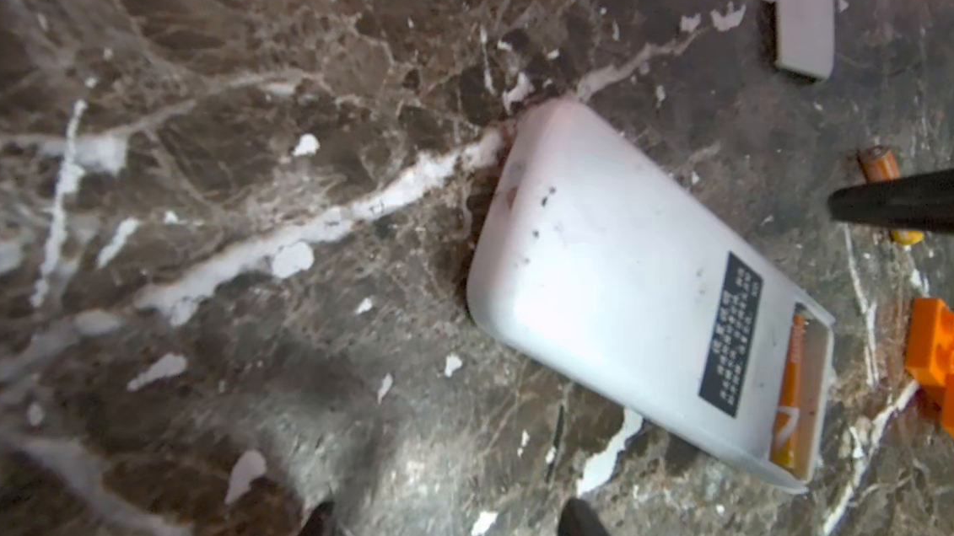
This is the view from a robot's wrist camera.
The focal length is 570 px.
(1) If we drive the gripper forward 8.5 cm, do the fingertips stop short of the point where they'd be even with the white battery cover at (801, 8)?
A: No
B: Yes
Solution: B
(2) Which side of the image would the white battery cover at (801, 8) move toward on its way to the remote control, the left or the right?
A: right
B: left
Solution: B
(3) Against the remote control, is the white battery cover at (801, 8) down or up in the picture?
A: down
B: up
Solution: B
